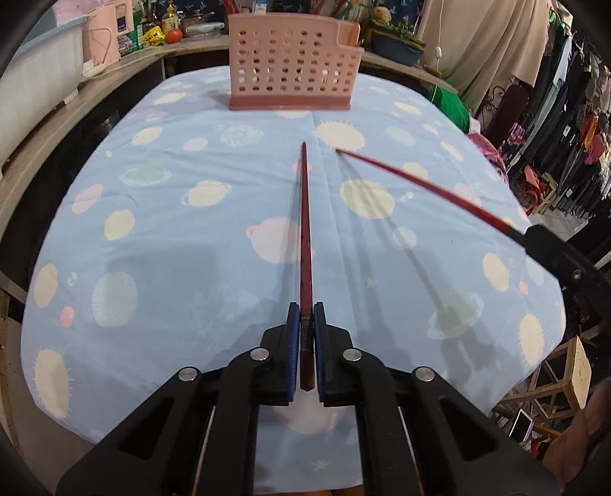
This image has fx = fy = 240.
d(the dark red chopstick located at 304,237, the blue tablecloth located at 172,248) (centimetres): 10.0
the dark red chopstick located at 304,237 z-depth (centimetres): 16.5
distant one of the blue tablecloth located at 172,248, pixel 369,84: pixel 369,84
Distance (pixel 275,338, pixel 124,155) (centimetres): 28.6
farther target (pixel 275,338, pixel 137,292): pixel 137,292
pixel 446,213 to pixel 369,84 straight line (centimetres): 39.9
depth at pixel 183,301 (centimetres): 13.8
